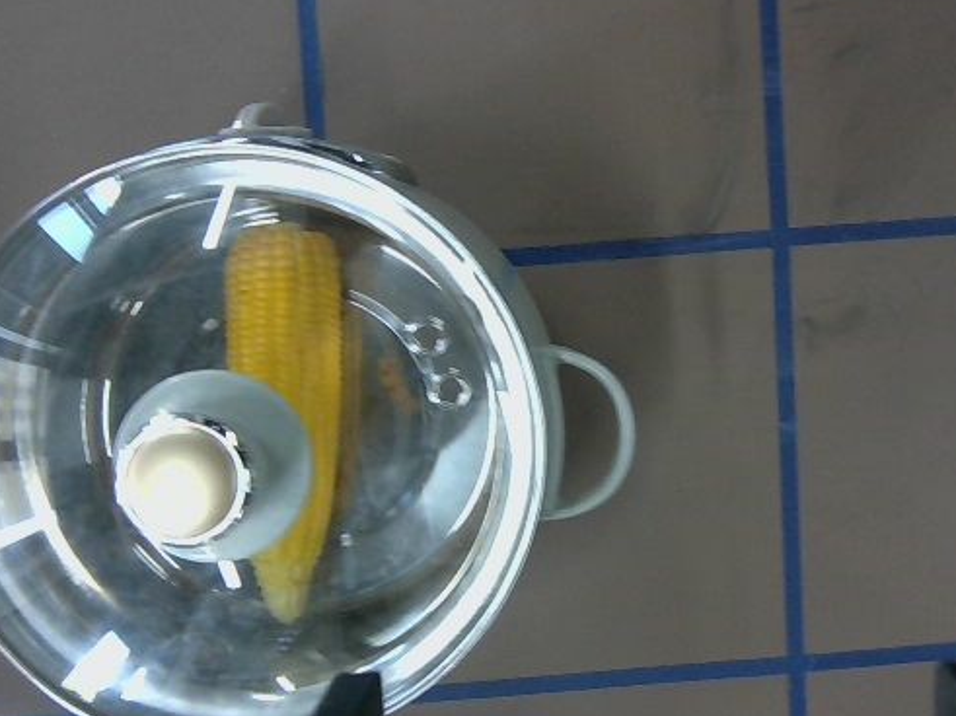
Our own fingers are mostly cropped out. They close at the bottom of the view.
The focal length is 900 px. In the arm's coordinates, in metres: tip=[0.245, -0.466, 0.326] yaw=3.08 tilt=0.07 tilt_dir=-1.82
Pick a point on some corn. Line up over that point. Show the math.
Corn: at (283, 273)
Where the gripper would land: (601, 444)
Gap right in the picture ≈ -0.139 m
Gap up in the picture ≈ 0.090 m
Picture right, in the arm's axes = (cos(yaw), sin(yaw)) = (cos(3.08), sin(3.08)) = (-0.998, 0.062)
Picture up, in the arm's axes = (-sin(yaw), cos(yaw)) = (-0.062, -0.998)
Move = gap right · picture right + gap up · picture up = -0.139 · (-0.998, 0.062) + 0.090 · (-0.062, -0.998) = (0.133, -0.098) m
New position = tip + move = (0.245, -0.466) + (0.133, -0.098) = (0.378, -0.564) m
Distance to move = √(0.133² + (-0.098)²) = 0.165 m
Already lined up (within 0.02 m)? 0.165 ≥ 0.02, so no
